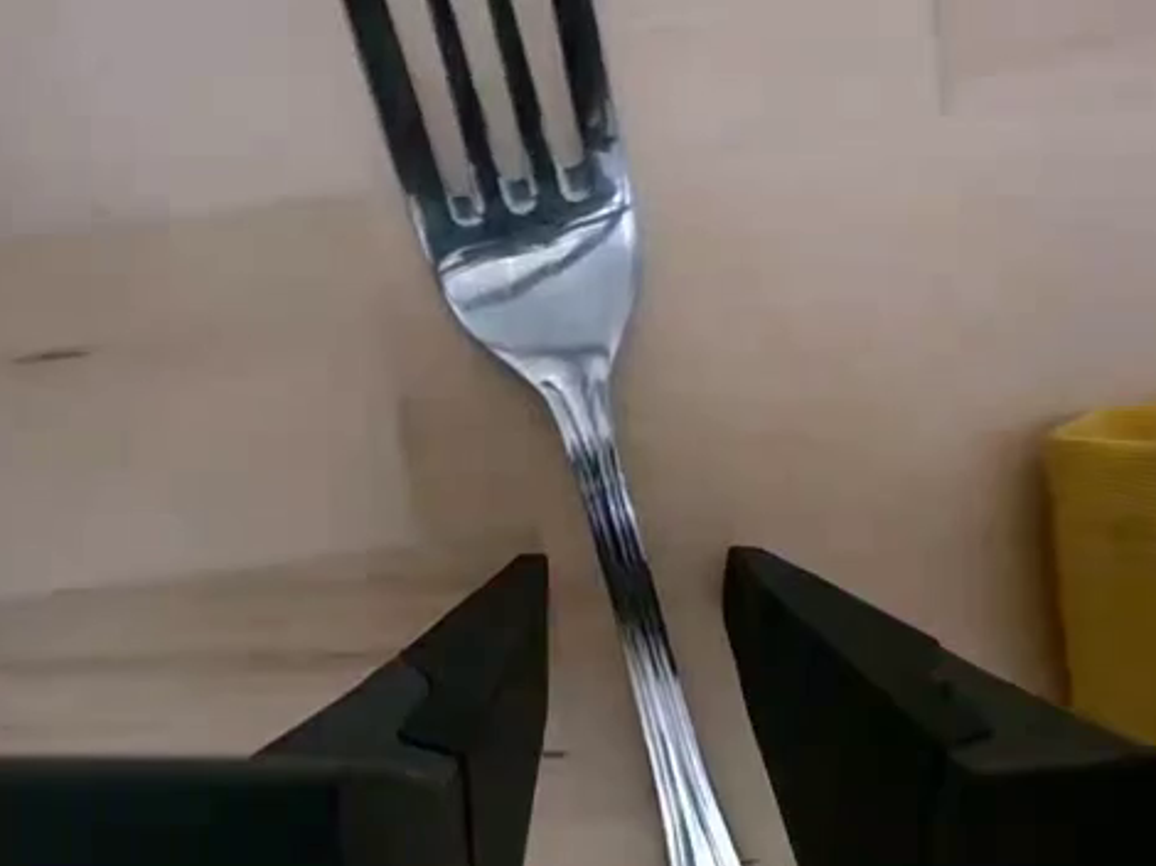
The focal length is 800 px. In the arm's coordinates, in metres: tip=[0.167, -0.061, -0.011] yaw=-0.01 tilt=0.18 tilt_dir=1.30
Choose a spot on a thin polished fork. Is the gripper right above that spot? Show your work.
Thin polished fork: at (525, 244)
Spot straight below the gripper: (638, 572)
Error right in the image ≈ -0.015 m
Error up in the image ≈ 0.046 m
Image right, in the arm's axes = (cos(yaw), sin(yaw)) = (cos(-0.01), sin(-0.01)) = (1.000, -0.010)
Image up, in the arm's axes = (-sin(yaw), cos(yaw)) = (0.010, 1.000)
Move = error right × image right + error up × image up = -0.015 × (1.000, -0.010) + 0.046 × (0.010, 1.000) = (-0.015, 0.046) m
Goal = tip + move = (0.167, -0.061) + (-0.015, 0.046) = (0.152, -0.015) m
Distance to move = √((-0.015)² + 0.046²) = 0.048 m
Lined up (within 0.02 m)? 0.048 ≥ 0.02, so no
